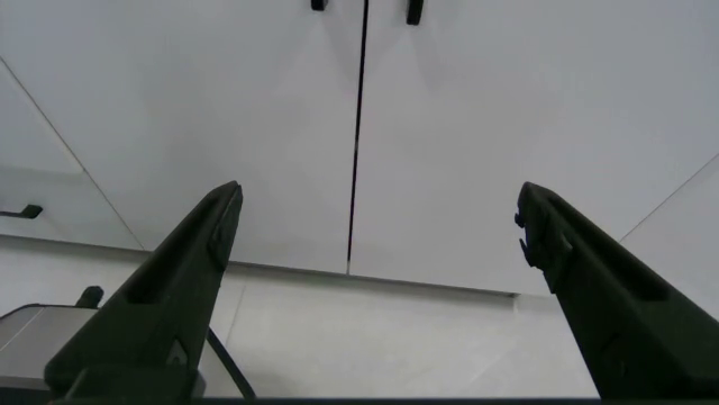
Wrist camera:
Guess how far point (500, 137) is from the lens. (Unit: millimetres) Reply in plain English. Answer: It's roughly 407 millimetres from the lens.
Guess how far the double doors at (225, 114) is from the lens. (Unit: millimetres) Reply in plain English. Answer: It's roughly 423 millimetres from the lens.
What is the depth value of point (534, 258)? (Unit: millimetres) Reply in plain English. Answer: I'd say 116 millimetres.
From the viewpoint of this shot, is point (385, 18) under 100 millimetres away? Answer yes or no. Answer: no
